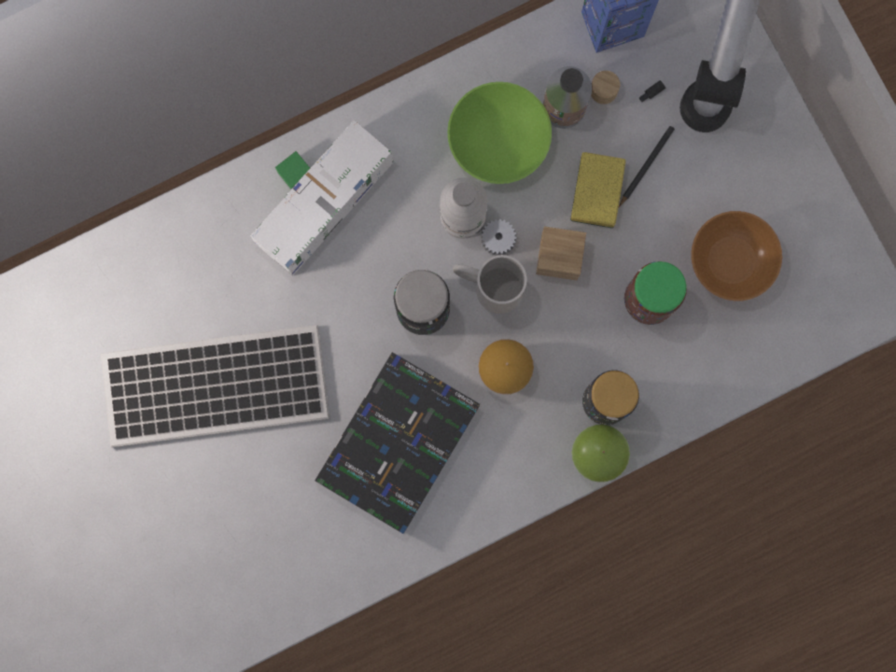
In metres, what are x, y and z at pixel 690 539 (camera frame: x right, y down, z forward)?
(0.459, 0.386, 3.151)

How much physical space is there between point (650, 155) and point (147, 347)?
0.747 meters

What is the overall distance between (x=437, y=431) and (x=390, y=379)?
0.095m

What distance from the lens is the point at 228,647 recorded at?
7.397 feet

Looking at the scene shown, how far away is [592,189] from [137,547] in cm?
79.4

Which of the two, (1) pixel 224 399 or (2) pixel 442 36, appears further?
(2) pixel 442 36

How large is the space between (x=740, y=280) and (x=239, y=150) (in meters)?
1.267

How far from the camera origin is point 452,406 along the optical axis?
7.411 feet

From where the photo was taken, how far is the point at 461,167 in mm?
2286

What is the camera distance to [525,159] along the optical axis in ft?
7.608

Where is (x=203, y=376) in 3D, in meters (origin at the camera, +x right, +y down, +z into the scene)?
(-0.334, 0.056, 2.280)

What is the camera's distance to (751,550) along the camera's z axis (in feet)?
10.331

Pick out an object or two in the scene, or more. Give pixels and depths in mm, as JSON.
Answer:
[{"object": "bowl", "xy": [736, 256], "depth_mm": 2311}]

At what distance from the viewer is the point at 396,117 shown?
2.338 m

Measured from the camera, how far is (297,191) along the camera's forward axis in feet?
7.411

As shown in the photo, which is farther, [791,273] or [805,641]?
[805,641]

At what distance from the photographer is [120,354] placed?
90.01 inches
